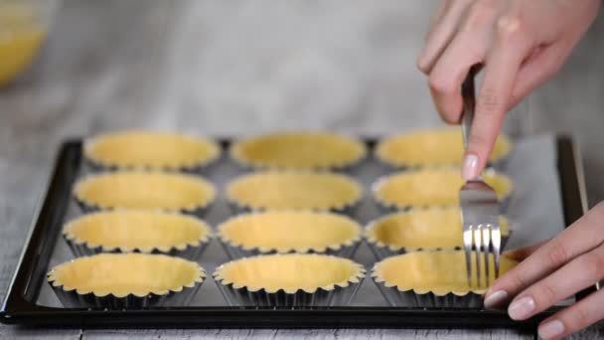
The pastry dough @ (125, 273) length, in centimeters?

10.1

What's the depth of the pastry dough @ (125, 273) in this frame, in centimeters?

112.3

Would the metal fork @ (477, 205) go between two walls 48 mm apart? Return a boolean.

True

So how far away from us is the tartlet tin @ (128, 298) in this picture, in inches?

41.2

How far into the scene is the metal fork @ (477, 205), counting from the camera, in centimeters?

108.1

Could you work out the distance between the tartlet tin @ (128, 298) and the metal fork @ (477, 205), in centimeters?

22.5

